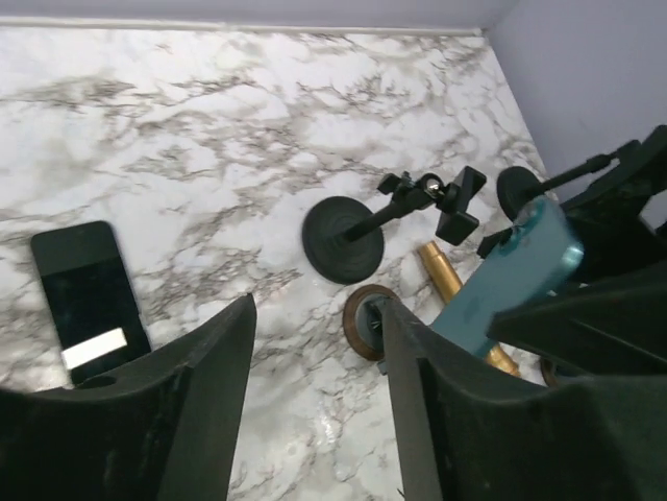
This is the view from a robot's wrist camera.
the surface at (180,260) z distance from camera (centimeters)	42.2
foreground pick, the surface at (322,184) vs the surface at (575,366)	surface at (575,366)
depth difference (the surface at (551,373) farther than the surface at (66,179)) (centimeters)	22.4
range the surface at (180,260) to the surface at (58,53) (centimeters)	24.8
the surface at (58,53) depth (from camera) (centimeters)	41.8
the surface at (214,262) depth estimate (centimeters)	43.7
